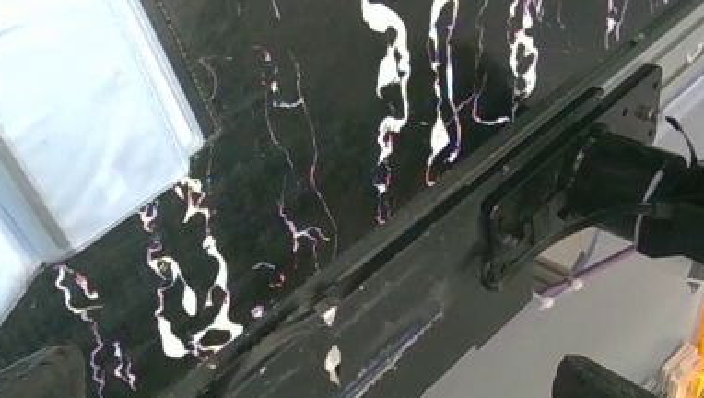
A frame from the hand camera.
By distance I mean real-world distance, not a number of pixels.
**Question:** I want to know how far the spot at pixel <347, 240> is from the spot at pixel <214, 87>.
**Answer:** Approximately 12.3 centimeters.

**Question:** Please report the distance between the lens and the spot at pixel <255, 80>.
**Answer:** Approximately 32.2 centimeters.

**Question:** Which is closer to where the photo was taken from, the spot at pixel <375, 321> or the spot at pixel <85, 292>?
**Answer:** The spot at pixel <85, 292>.

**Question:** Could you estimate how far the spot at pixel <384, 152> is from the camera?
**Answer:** Approximately 39.8 centimeters.

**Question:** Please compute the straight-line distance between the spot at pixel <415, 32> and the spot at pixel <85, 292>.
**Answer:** Approximately 19.2 centimeters.

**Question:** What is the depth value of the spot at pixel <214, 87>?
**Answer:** Approximately 30.9 centimeters.

